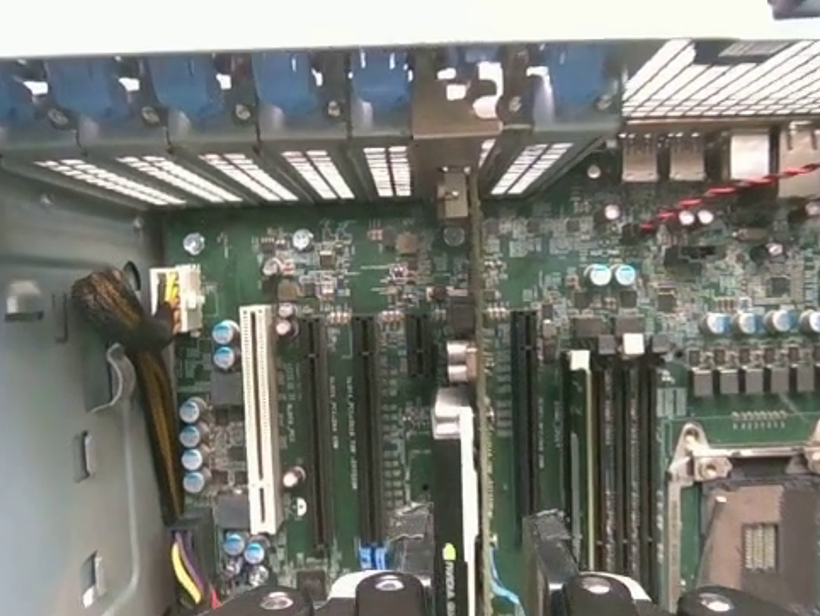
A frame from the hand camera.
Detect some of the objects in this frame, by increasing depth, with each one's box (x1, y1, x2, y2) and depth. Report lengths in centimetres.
- blue plastic clip: [146, 56, 225, 119]; 13.6 cm
- black cable bundle: [71, 269, 184, 524]; 18.9 cm
- white expansion slot: [240, 305, 282, 534]; 24.7 cm
- blue capacitor: [211, 320, 238, 345]; 25.2 cm
- black memory slot: [405, 313, 434, 379]; 25.2 cm
- blue capacitor: [614, 264, 636, 288]; 25.4 cm
- black memory slot: [299, 317, 333, 548]; 25.5 cm
- blue capacitor: [223, 533, 247, 556]; 25.6 cm
- black memory slot: [352, 315, 386, 545]; 25.6 cm
- blue capacitor: [701, 313, 730, 337]; 25.6 cm
- blue capacitor: [243, 539, 267, 565]; 25.7 cm
- black memory slot: [510, 311, 539, 543]; 25.7 cm
- blue capacitor: [764, 310, 796, 335]; 25.8 cm
- blue capacitor: [732, 311, 762, 337]; 25.8 cm
- black memory slot: [636, 357, 662, 602]; 26.4 cm

